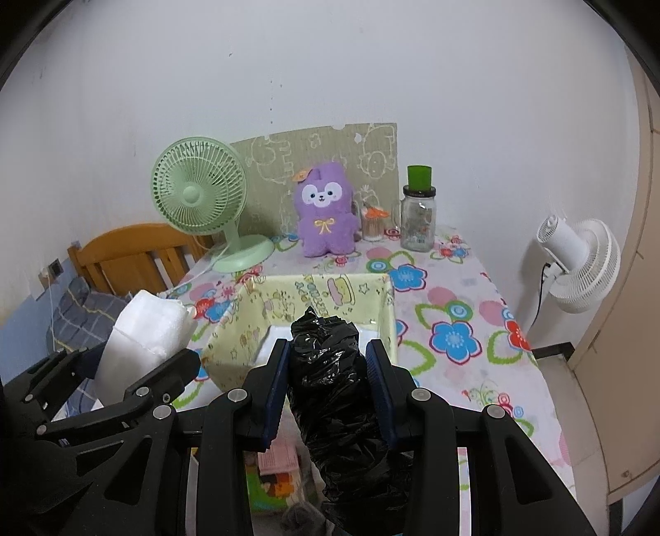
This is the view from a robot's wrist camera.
Prompt: Of pixel [251, 155] and the yellow fabric bin at [314, 289], which has the smaller depth?
Response: The yellow fabric bin at [314, 289]

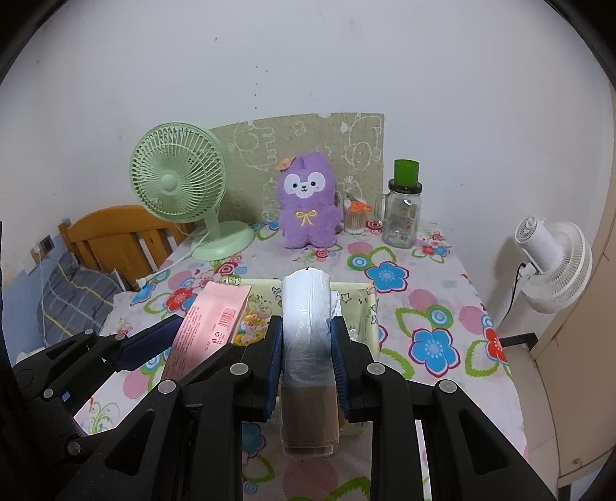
Prompt: Of the pink packet at [210, 328] and the basket at [368, 305], which has the smaller depth?
Response: The pink packet

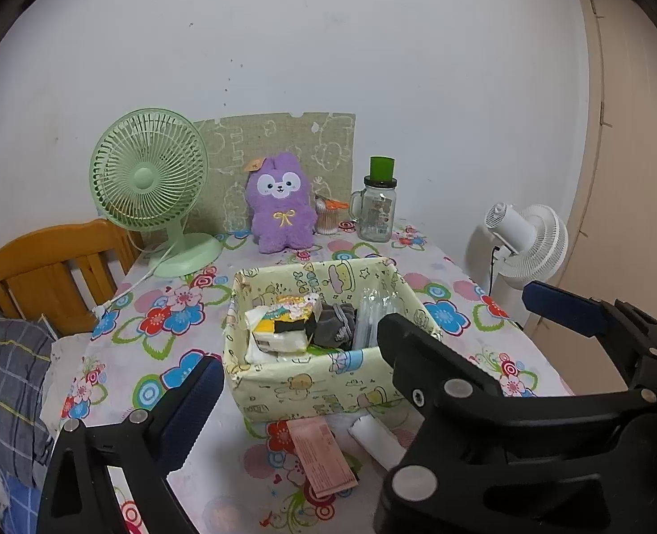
Prompt: Of the pink packet at [323, 456] and the purple plush toy at [281, 206], which has the smaller depth?
Response: The pink packet

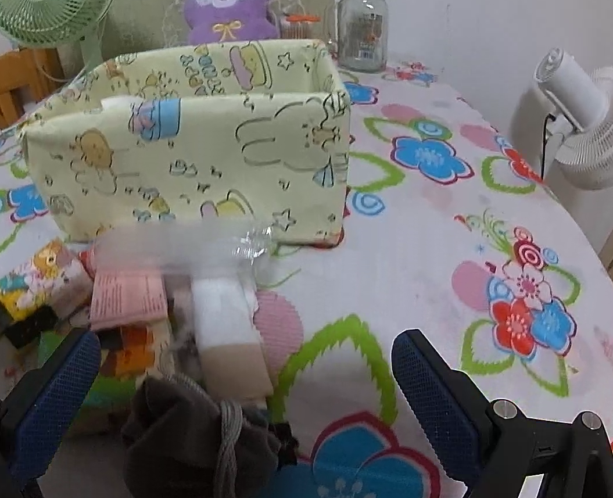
Prompt: Of the flower-print tablecloth at [452, 240] and the white-and-beige folded sock at [228, 339], which has the smaller depth?
Response: The white-and-beige folded sock

